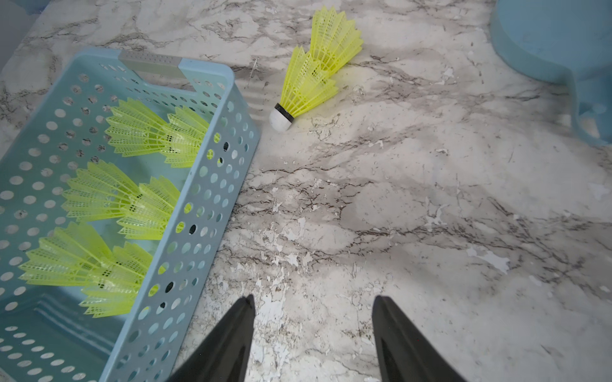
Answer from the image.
Is the blue dustpan leftward or rightward of the gripper? Answer in a sentence.
For the blue dustpan, it's right.
The gripper needs to line up with the light blue storage box at pixel [60, 345]; what side-to-side move does that take in mm? A rough figure will do. Tell me briefly.
Looks like 247 mm to the left.
hmm, the neon yellow shuttlecock at pixel [100, 193]... left of my hand or right? Tell me briefly.
From what I can see, left.
What up/down adjustment of the end effector, in its own frame, centers it on the blue dustpan in mm? A rough figure will do. Answer in a sentence.
Shift 122 mm up to line up.
Along the line the hand is pointing, how far ahead of the fingertips does the blue dustpan lie in mm? A rough figure will do. Tell me briefly.
Looks like 214 mm.
